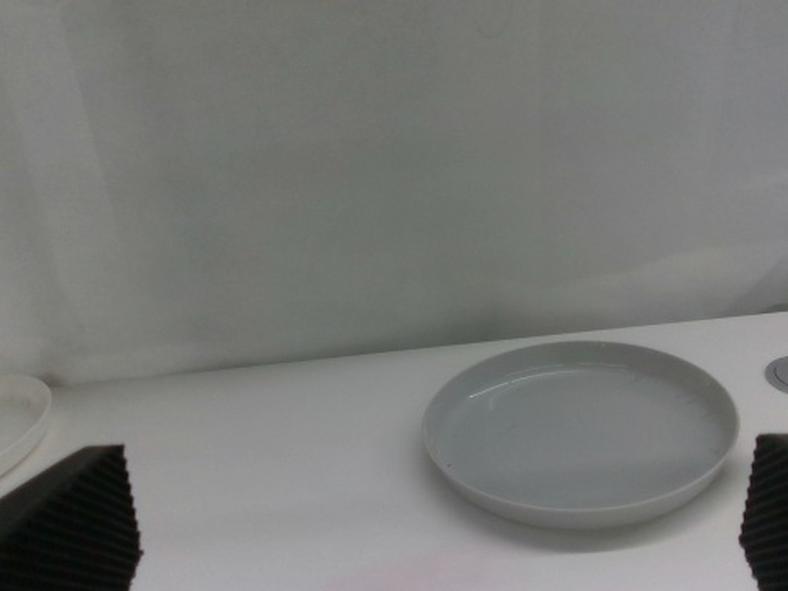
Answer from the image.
| the grey bowl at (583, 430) range from camera | 46.2 cm |
| L/R offset from the gripper to the grey bowl | Right by 9.6 cm |
